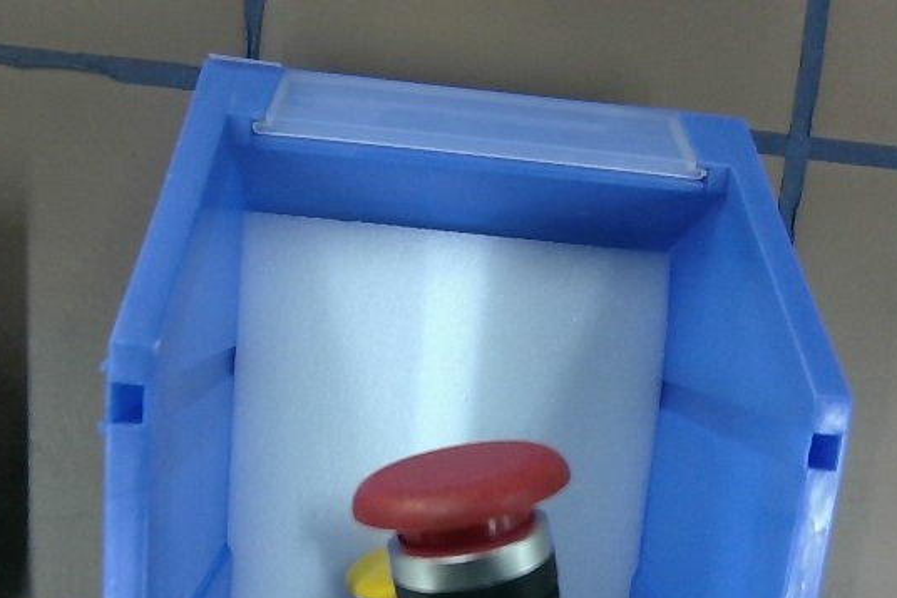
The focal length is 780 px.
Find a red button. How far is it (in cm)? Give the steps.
Pixel: (464, 494)
Opposite edges: (356, 517), (567, 479)
Size in pixels = √((567 − 356)² + (517 − 479)²) = 214 px
Real size ≈ 4.2 cm
Depth = focal length × real size ÷ size in pixels = 780 × 4.2 ÷ 214 = 15.3 cm
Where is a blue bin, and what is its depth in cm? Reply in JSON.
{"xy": [278, 141], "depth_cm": 26.3}
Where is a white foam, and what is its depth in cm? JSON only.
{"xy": [394, 342], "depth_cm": 31.5}
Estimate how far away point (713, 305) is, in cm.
28.3
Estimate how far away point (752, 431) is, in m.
0.25
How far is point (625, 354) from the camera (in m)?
0.32
